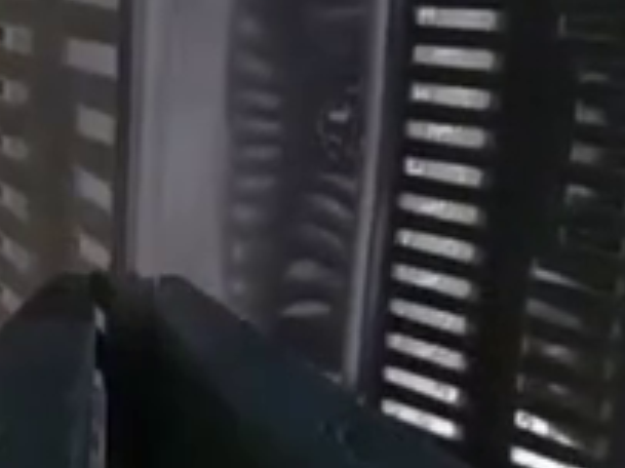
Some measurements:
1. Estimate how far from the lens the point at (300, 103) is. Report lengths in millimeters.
Approximately 246 millimeters.
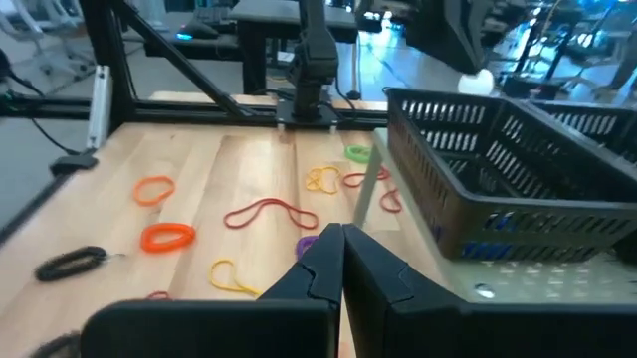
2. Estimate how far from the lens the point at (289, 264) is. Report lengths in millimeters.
Approximately 366 millimeters.
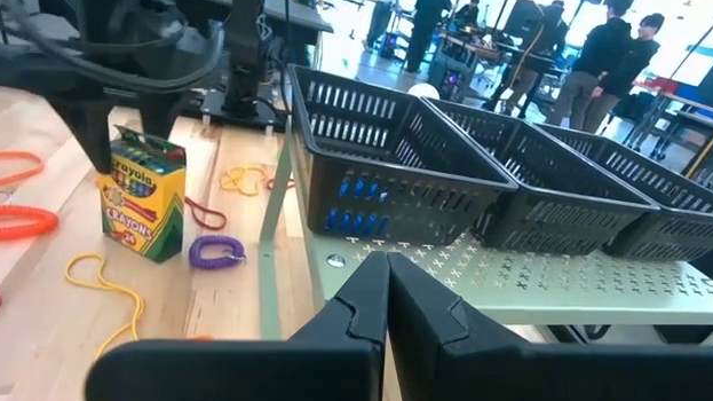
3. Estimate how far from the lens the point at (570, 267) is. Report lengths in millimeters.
Approximately 241 millimeters.
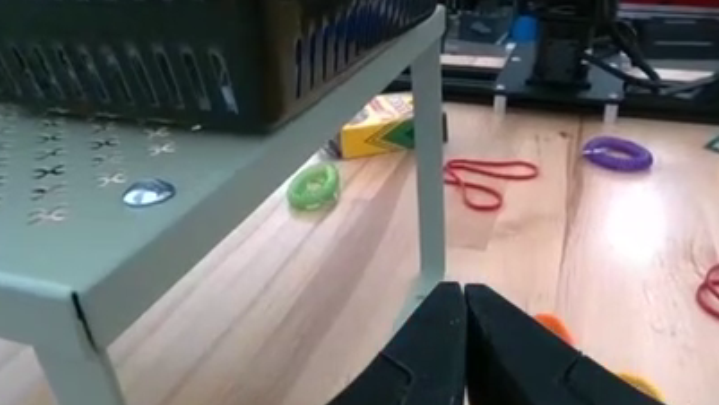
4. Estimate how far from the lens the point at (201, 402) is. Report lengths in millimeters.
Approximately 271 millimeters.
